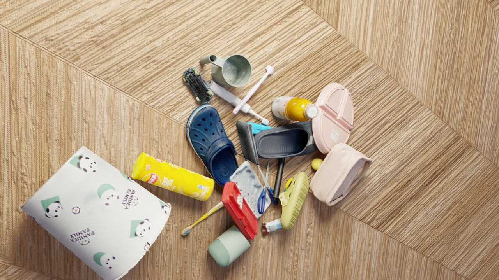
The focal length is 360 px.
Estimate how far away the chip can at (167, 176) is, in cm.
96.6
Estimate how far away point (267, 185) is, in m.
1.081
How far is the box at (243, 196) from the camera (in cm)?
104.3
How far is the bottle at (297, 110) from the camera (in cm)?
101.7
